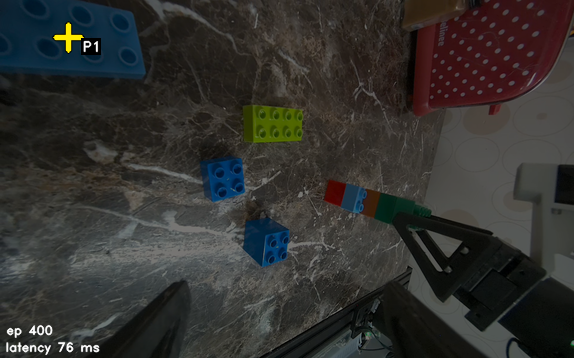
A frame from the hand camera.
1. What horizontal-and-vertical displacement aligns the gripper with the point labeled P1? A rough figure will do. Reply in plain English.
11 centimeters to the left and 10 centimeters up.
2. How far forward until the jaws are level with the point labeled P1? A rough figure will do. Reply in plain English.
Around 6 centimeters forward.
